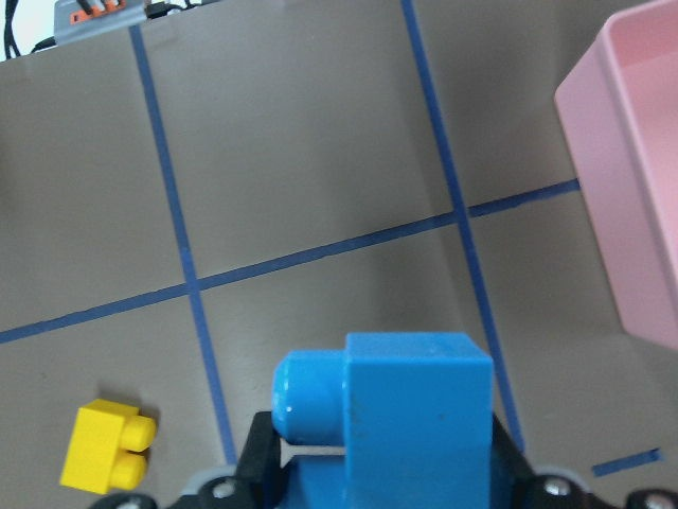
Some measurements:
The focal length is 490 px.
is pixel (325, 46) behind pixel (636, 147) depth-wise
A) Yes
B) No
A
Compute the depth of pixel (9, 47) in camera coordinates.
A) 45.5 cm
B) 76.9 cm
A
Find the distance between pixel (226, 450) and the camera.
A) 19.5 cm
B) 42.2 cm
B
Judge whether pixel (102, 458) lies more than 20 cm away from the camera.
A) No
B) Yes
B
Tell me the distance between the camera and pixel (132, 62).
A) 44.0 cm
B) 74.5 cm
A
